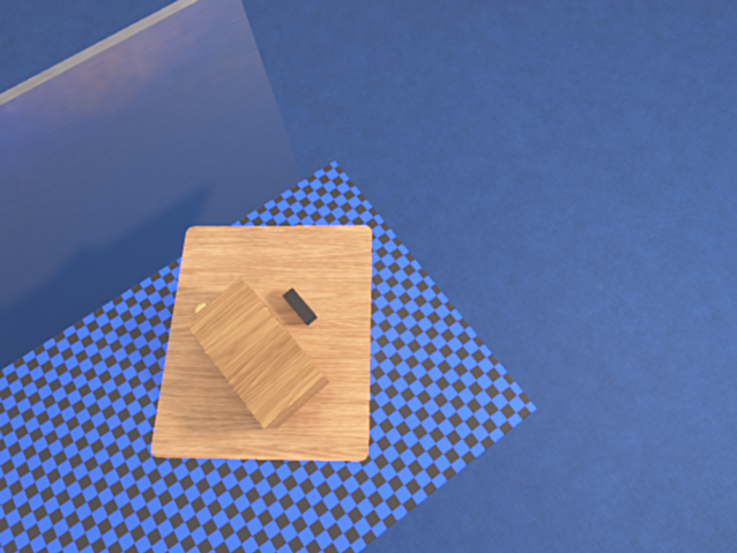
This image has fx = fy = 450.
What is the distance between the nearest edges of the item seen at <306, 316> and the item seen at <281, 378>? 1.2 inches
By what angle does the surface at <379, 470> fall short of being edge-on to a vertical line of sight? 90°
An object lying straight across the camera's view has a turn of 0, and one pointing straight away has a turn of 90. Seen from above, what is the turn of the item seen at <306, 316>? 49°
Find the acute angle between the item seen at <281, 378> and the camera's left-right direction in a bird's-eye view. 49°
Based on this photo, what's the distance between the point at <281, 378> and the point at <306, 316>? 4.7 inches
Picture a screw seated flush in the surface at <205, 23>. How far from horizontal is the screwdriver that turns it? 0°
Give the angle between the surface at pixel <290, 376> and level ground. 0°
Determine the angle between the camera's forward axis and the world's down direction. 19°
